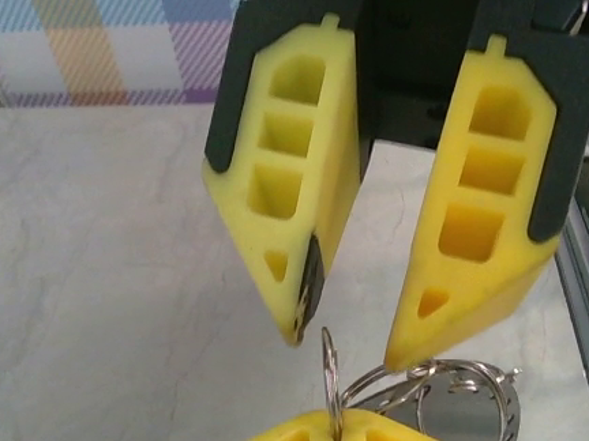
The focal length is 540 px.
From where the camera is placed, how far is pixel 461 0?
11.8 cm

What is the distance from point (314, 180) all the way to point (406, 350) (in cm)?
3.7

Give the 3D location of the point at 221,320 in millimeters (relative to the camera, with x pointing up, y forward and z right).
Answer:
(-70, 376, -50)

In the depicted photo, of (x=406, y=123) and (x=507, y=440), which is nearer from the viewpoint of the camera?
(x=406, y=123)

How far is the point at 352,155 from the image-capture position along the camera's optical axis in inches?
5.25

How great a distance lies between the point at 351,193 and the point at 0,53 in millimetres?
799

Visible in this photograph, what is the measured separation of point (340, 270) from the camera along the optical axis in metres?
0.402

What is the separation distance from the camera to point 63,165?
0.588 metres

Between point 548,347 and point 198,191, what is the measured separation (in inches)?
13.14

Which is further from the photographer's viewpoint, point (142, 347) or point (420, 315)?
point (142, 347)

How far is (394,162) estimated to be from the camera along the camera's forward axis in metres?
0.515

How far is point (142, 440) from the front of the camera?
1.008ft

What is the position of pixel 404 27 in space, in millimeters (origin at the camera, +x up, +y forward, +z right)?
(46, 129, 27)

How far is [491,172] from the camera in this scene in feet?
0.331

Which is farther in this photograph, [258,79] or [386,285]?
[386,285]

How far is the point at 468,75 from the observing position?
102 mm

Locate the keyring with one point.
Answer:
(498, 406)
